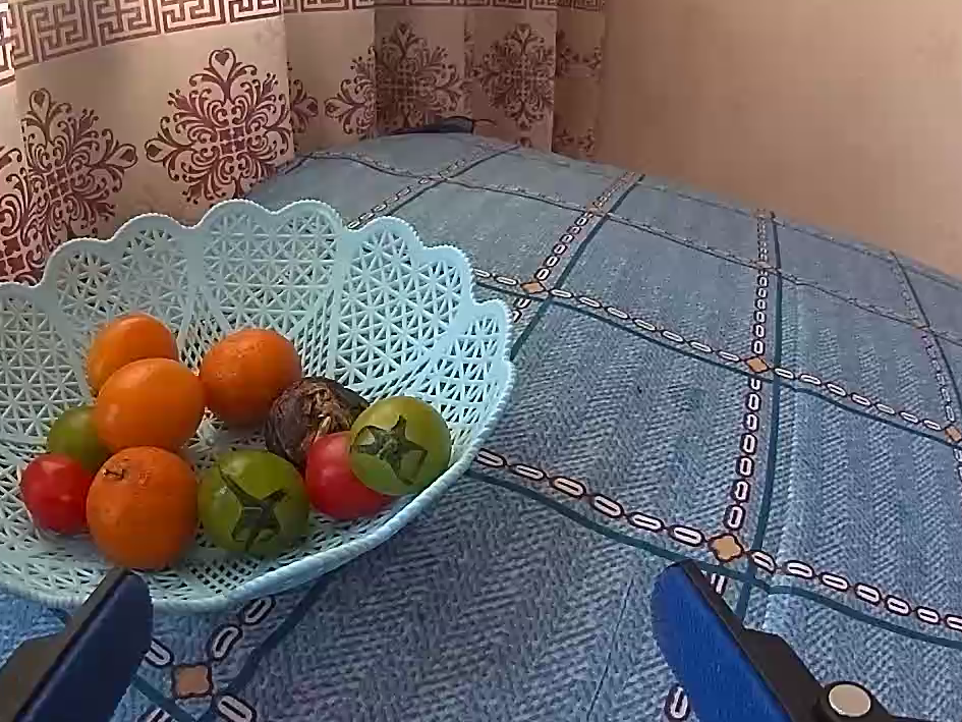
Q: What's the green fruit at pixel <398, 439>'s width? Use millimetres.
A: About 26 millimetres across.
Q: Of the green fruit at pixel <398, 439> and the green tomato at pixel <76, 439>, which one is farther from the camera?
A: Farther: the green tomato
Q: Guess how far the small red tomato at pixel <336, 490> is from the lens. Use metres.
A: The camera is 0.183 metres from the small red tomato at pixel <336, 490>.
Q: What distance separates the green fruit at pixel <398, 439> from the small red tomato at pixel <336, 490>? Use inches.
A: approx 1.2 inches
